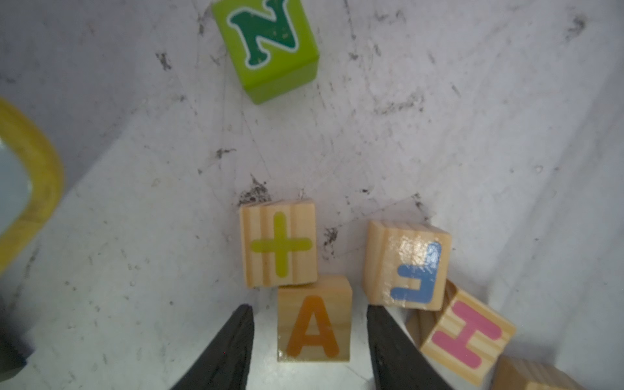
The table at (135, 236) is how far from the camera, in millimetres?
The table at (135, 236) appears at a camera distance of 99 millimetres.

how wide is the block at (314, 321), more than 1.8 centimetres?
yes

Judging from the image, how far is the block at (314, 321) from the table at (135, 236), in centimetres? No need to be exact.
The distance of the block at (314, 321) from the table at (135, 236) is about 9 centimetres.

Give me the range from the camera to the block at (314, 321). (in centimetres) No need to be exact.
The block at (314, 321) is at a depth of 9 centimetres.

